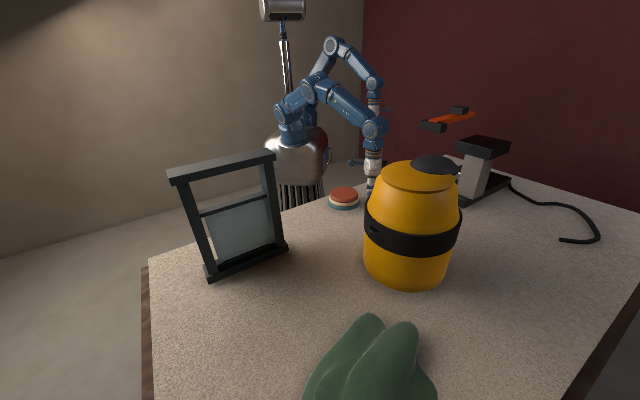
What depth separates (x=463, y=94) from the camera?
2.232 metres

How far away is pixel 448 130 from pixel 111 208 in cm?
327.2

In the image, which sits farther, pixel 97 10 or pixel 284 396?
pixel 97 10

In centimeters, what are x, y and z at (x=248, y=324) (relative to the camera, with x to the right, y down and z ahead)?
(-18.9, 32.9, 67.2)

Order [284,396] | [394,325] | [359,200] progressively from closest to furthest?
[284,396] < [394,325] < [359,200]

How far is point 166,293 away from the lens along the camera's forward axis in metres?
0.773

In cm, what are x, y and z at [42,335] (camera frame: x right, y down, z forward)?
(-162.7, 79.5, 149.0)

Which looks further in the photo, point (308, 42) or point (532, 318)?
point (308, 42)

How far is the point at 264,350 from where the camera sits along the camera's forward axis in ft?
2.005

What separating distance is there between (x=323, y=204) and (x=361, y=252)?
35.8cm

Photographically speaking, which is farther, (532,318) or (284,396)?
(532,318)

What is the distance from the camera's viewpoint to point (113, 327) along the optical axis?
151.5 centimetres

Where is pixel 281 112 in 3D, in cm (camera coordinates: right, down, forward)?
(-18.6, -42.2, 122.5)

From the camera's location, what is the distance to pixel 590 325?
24.76 inches

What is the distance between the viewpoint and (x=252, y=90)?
260.4cm

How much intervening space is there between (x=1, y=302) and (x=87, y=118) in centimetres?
141.0

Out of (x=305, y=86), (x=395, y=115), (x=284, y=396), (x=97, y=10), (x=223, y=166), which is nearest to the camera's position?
(x=284, y=396)

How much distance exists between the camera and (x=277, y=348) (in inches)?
24.17

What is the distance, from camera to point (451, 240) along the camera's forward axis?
66.0 centimetres

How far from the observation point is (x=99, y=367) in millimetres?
1319

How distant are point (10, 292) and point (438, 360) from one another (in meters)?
2.742

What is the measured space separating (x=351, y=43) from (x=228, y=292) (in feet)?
10.224

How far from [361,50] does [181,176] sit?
312.9 centimetres
